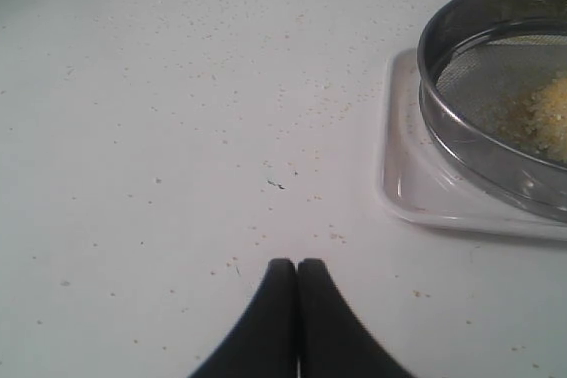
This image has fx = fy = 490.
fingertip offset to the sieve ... 17cm to the right, 2cm up, 32cm forward
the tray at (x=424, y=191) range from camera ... 31cm
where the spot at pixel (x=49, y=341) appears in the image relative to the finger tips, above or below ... below
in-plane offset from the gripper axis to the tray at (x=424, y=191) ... 8cm to the right, 5cm down
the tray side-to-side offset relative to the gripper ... 8cm to the right
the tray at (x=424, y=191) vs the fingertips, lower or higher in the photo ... higher
